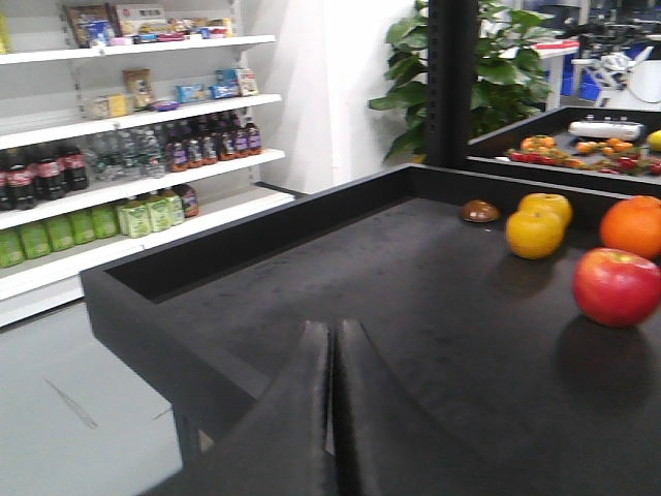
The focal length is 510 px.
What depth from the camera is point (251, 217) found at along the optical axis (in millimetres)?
855

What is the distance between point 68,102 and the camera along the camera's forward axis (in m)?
2.356

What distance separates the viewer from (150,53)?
2549 millimetres

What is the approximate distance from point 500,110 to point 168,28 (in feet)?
5.403

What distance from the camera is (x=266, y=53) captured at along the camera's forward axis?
2.888 meters

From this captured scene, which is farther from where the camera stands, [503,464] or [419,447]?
[503,464]

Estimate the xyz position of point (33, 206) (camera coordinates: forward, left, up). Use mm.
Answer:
(2109, 1209, 114)

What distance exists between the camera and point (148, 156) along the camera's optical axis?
2419 mm

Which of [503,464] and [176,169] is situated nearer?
[503,464]

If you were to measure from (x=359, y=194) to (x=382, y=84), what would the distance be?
75.29 inches

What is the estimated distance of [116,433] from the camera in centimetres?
146.2

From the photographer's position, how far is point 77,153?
7.440 ft

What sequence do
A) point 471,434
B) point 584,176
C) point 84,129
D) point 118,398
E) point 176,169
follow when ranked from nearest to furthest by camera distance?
1. point 471,434
2. point 584,176
3. point 118,398
4. point 84,129
5. point 176,169

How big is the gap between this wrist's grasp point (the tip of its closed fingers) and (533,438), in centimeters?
41.6

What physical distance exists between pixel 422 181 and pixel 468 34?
30.5cm

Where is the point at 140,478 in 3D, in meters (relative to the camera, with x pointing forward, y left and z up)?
(1.300, 0.474, -0.617)

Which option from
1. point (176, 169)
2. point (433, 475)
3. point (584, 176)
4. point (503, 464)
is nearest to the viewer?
point (433, 475)

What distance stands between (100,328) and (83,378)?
1202 mm

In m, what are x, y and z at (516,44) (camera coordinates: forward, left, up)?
(2.444, -0.891, 0.900)

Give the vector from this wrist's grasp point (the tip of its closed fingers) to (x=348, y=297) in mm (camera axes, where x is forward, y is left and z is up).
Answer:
(600, -27, -59)

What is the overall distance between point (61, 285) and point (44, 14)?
115.7 cm

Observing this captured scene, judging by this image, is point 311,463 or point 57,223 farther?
point 57,223

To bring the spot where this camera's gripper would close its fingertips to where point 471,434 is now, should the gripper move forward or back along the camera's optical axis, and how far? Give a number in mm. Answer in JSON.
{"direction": "forward", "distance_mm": 349}

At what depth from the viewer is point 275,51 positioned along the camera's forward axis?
2.839m

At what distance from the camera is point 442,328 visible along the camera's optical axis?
2.082ft

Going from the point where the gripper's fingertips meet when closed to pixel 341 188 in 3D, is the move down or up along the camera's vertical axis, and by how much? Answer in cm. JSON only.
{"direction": "up", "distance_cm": 11.8}

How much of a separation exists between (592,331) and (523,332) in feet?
0.261
